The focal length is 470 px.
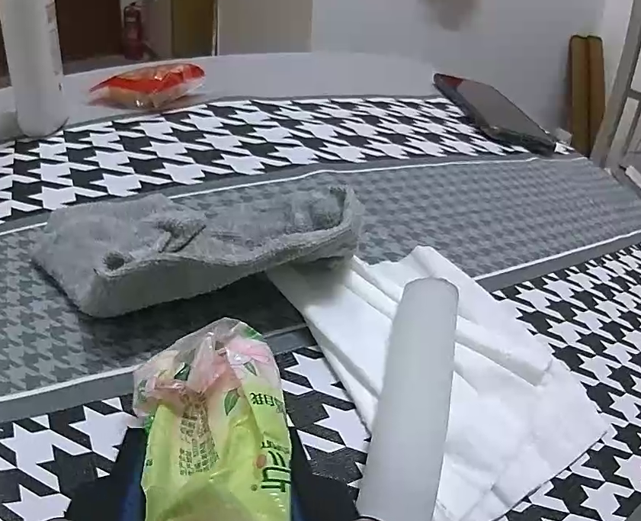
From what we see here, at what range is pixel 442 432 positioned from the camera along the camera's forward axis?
135 millimetres

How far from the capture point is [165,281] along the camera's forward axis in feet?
0.465

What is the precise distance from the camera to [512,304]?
0.677 feet

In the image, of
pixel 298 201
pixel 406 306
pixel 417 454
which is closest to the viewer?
pixel 417 454

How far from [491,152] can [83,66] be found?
3464 millimetres

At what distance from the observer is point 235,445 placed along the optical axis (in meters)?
0.094

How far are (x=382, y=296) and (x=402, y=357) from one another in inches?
1.50

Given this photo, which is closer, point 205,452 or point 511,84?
point 205,452

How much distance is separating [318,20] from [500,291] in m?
1.266

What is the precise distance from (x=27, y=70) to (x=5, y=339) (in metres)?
0.205

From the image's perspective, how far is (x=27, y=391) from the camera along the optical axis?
0.419 ft

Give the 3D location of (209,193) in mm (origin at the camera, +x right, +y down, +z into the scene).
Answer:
(-56, -35, 238)

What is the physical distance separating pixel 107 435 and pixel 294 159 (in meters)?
0.201

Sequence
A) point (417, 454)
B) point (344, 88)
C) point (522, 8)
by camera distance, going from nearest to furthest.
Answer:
1. point (417, 454)
2. point (344, 88)
3. point (522, 8)

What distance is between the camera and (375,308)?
18.0 cm

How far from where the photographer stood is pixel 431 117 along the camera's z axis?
397mm

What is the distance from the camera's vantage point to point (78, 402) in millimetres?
130

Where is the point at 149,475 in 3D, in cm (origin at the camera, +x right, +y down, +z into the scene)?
(-3.6, 4.7, 8.9)

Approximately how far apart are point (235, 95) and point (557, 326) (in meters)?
0.286

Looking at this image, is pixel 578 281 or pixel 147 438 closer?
pixel 147 438

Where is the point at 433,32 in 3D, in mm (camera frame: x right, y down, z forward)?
(422, -777, 1453)

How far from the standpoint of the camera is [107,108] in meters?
0.325
